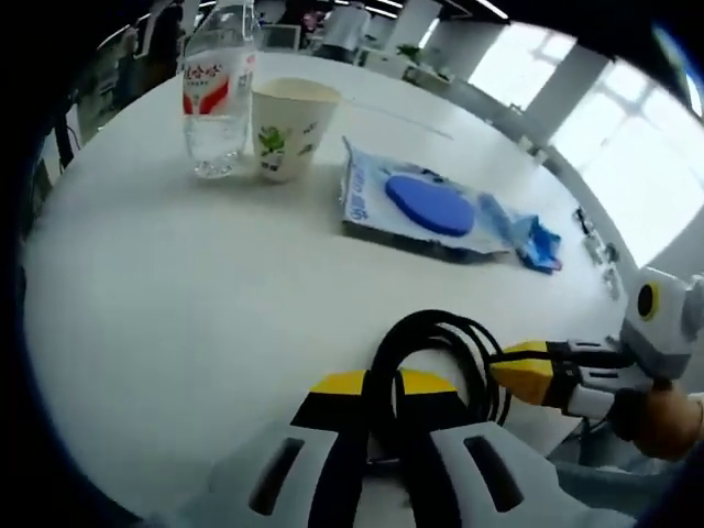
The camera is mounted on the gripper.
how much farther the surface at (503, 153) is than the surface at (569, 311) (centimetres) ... 34.3
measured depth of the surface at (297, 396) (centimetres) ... 10.8
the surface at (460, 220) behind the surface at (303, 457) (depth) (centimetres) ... 18.4
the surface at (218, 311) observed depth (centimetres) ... 11.3
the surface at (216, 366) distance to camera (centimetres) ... 9.8
